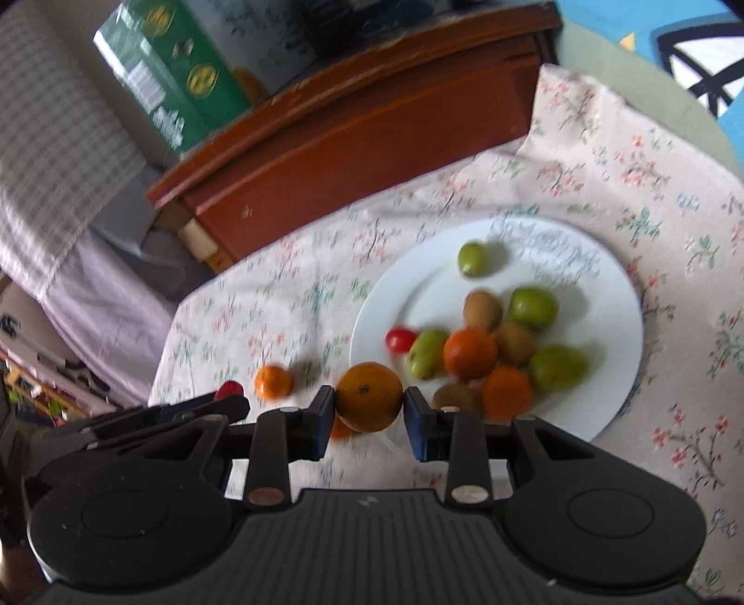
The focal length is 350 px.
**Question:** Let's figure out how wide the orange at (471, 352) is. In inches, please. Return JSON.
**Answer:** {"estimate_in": 1.3}

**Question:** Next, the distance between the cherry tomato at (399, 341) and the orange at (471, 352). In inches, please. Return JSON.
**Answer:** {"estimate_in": 2.5}

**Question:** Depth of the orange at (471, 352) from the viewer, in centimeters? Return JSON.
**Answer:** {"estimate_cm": 18.7}

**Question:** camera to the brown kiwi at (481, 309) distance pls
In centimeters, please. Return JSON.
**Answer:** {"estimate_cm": 21.4}

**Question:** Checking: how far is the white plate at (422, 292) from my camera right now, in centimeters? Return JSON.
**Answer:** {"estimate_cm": 27.0}

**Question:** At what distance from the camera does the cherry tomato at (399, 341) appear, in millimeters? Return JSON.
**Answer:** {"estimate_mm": 239}

